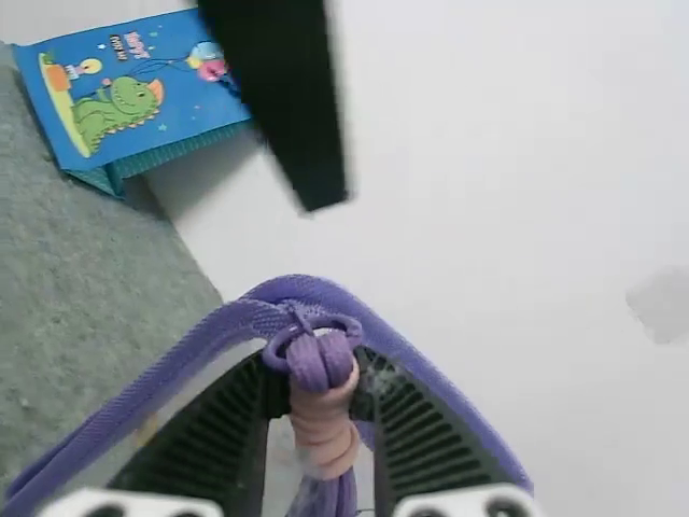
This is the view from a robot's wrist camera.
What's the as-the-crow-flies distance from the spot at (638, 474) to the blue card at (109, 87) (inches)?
25.4 inches
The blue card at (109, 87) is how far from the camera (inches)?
The blue card at (109, 87) sits about 20.7 inches away.
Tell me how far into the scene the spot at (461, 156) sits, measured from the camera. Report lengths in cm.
It's 51.2 centimeters away.
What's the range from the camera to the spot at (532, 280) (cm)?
The spot at (532, 280) sits about 47.5 centimeters away.
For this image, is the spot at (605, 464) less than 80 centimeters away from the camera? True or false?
true
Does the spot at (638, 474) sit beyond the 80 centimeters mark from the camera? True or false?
false
